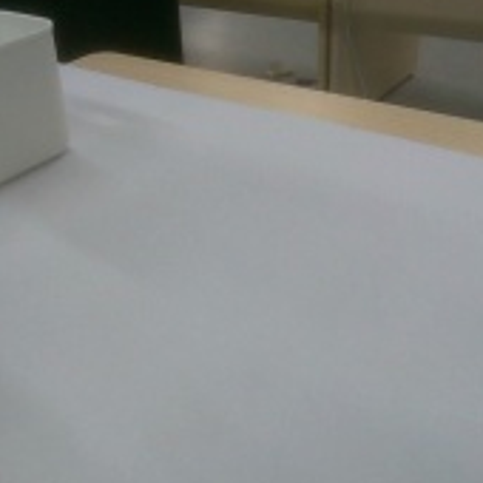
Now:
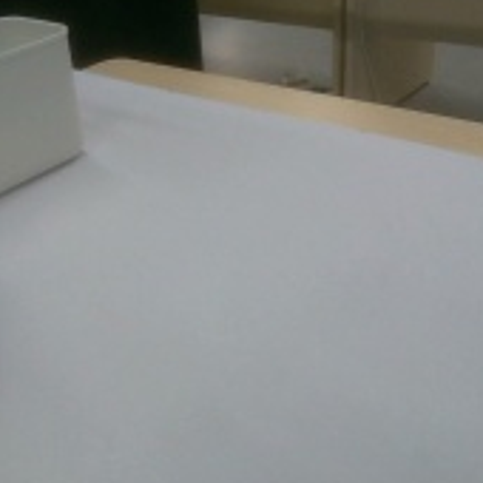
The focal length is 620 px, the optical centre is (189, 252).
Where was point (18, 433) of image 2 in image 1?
[8, 437]
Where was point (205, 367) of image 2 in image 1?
[197, 369]
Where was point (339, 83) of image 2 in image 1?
[324, 76]
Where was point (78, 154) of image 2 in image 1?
[63, 151]
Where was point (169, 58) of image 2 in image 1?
[154, 52]
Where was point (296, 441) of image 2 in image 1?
[290, 443]
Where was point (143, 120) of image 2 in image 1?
[130, 116]
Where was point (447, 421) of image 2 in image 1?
[440, 422]
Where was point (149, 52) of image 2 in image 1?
[134, 45]
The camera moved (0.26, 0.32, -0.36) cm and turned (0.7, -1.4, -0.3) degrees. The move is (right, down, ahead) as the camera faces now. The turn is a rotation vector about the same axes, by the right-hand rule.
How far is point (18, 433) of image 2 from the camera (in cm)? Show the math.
Same point in image 1: (8, 437)
Lens distortion: small
With the camera's turn undone = (8, 437) rotated by (-0.7, 1.4, 0.3) degrees = (23, 443)
Shift in y = 443 - 433 = 10 px
Pixels from centre = 443 - 252 = 191 px
Depth = (focal length * move down - pixels from centre * move ahead) / shift = (620 * 0.32 - 191 * (-0.36)) / 10 = (198.4 - (-68.76)) / 10 = 267.16 / 10 = 26.7 cm
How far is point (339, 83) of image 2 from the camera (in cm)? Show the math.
Same point in image 1: (324, 76)
Lens distortion: small
With the camera's turn undone = (324, 76) rotated by (-0.7, 1.4, 0.3) degrees = (340, 84)
Shift in x = 340 - 339 = 1 px, too small to triangulate
Depth by eye ≈ 186.7 cm
